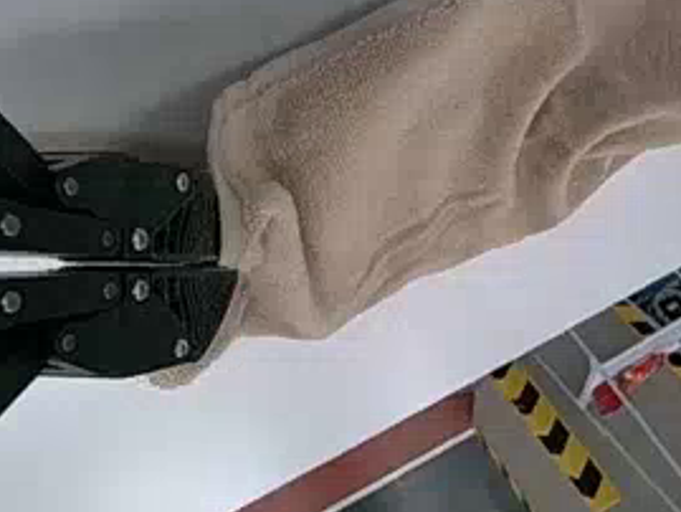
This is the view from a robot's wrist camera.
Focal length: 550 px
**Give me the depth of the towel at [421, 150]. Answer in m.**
roughly 0.302 m

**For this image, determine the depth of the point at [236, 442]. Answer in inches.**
roughly 17.4 in

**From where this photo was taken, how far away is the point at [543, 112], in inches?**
roughly 12.4 in

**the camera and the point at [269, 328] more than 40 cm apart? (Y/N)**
N

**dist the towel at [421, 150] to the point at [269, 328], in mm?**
roughly 131 mm

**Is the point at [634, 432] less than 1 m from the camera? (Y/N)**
N

